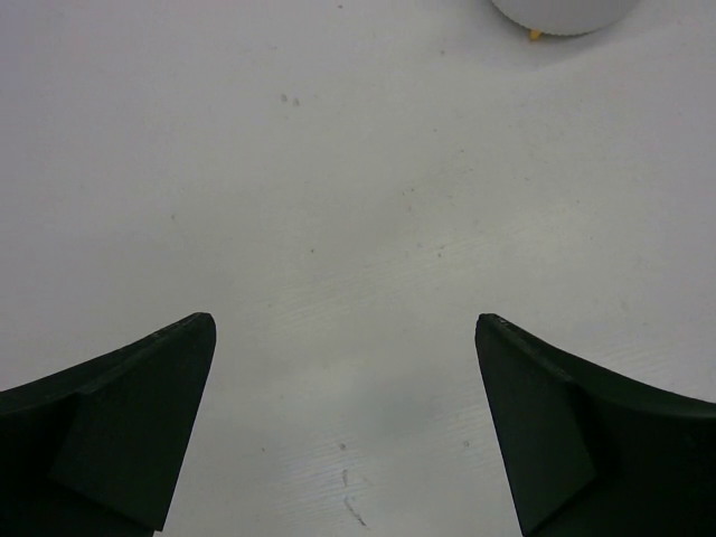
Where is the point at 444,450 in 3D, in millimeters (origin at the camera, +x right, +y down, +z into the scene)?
(62, 131, 323)

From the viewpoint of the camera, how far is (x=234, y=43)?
0.384 meters

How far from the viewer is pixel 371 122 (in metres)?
0.364

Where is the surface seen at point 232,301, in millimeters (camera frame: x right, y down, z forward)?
(-104, 22, 351)

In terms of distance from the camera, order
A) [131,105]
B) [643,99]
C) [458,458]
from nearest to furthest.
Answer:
1. [458,458]
2. [643,99]
3. [131,105]

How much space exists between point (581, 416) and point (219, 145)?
359 mm

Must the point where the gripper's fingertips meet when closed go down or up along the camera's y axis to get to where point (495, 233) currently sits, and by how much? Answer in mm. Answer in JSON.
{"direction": "up", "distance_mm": 48}

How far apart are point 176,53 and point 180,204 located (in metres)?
0.141

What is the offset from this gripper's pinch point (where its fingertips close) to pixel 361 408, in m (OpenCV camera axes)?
(0.006, 0.086, 0.183)

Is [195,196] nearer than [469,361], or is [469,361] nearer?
[469,361]

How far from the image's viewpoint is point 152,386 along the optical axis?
10.7 cm

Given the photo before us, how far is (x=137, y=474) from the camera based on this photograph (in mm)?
100

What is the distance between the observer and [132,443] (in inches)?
3.84

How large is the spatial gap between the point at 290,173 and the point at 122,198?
0.147 metres

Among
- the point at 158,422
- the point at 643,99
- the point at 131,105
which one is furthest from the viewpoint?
the point at 131,105

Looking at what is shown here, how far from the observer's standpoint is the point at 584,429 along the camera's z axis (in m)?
0.077

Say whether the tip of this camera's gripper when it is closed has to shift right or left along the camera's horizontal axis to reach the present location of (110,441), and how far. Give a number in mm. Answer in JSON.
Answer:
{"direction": "left", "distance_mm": 46}

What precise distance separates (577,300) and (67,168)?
44.0cm

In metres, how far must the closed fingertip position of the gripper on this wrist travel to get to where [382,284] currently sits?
0.196

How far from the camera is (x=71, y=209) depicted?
373 mm

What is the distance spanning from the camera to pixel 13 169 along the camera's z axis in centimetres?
38.4

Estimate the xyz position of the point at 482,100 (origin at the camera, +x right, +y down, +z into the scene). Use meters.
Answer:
(0.101, -0.144, 0.361)

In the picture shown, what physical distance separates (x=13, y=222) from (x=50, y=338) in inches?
4.33

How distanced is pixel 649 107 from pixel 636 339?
18.8 cm

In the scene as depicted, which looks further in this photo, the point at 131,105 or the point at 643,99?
the point at 131,105

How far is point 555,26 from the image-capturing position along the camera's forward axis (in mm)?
336

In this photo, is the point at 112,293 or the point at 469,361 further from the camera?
the point at 112,293
